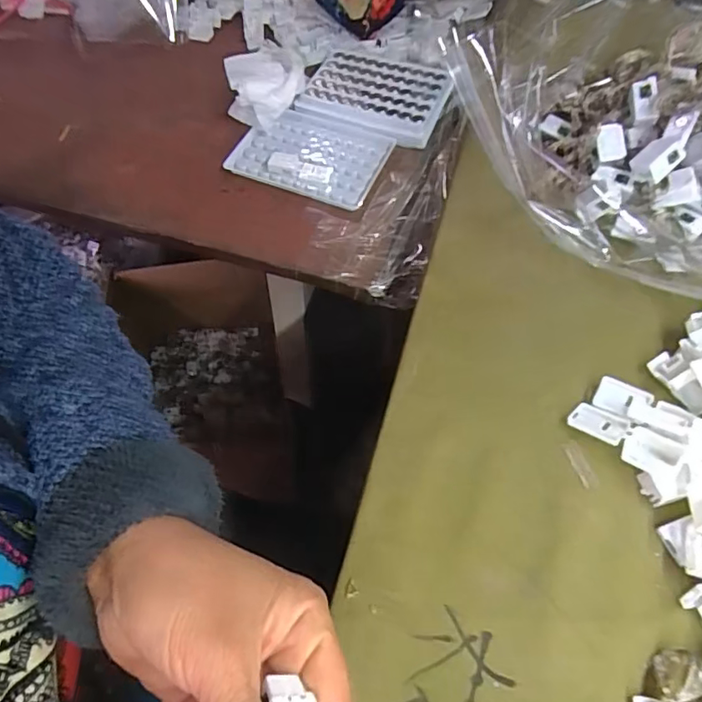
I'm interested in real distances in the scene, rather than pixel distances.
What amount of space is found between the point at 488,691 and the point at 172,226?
1.193 ft

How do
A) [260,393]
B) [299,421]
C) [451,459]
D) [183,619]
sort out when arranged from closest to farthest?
[183,619] → [451,459] → [299,421] → [260,393]

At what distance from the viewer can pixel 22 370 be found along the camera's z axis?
0.287 meters

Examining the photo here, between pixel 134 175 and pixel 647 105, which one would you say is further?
pixel 134 175

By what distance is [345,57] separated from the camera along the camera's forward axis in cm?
50.5

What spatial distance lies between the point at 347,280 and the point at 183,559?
0.800ft

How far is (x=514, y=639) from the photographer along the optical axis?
0.870 feet

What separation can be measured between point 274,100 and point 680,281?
1.120 ft

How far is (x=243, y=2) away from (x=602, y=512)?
59.1 cm

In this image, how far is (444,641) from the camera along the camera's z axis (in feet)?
0.866

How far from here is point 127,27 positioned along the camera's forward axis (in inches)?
20.88

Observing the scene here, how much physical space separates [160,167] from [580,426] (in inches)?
15.66

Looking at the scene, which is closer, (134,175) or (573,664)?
(573,664)

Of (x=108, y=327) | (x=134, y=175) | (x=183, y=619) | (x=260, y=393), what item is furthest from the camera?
(x=260, y=393)

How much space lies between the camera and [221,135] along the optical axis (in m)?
0.483

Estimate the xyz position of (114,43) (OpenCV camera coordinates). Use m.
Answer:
(-0.245, -0.318, 0.536)

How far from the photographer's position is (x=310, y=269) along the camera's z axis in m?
0.416

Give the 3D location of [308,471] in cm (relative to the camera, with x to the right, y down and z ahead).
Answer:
(-6.8, 18.6, 86.3)

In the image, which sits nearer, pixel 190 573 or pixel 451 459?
pixel 190 573

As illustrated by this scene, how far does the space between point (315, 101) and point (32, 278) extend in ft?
0.976

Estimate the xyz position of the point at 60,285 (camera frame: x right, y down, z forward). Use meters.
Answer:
(-0.180, -0.040, 0.326)

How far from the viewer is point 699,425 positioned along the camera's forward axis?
0.967 feet

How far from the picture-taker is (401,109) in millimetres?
474
